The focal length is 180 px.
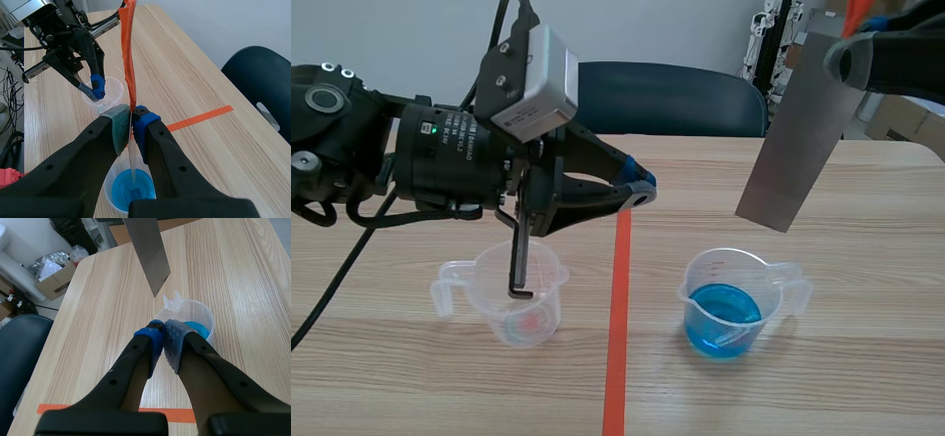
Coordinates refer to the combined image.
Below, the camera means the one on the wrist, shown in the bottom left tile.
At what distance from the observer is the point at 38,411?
375 mm

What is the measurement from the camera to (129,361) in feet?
0.258

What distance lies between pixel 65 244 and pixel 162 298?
2212 millimetres

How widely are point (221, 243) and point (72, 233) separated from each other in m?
2.073

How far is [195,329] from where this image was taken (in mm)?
303

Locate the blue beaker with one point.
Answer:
[196, 320]

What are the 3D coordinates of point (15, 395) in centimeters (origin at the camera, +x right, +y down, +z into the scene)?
(-34.4, 17.1, 46.4)

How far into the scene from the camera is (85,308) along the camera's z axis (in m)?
0.505

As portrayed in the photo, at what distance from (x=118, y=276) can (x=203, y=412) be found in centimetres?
50.0

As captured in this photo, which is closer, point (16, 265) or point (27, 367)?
point (27, 367)

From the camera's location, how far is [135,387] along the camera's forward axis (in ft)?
0.250

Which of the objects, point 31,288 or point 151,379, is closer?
point 151,379

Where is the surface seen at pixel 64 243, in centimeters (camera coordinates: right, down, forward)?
(-99.0, -103.4, 212.1)

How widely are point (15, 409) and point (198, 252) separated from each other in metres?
0.625

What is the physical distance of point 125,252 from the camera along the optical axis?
1.934ft

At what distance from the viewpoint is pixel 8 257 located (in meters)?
1.847

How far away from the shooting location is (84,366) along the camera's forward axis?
0.395 m

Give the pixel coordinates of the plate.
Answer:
(147, 252)

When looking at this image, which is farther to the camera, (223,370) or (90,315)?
(90,315)
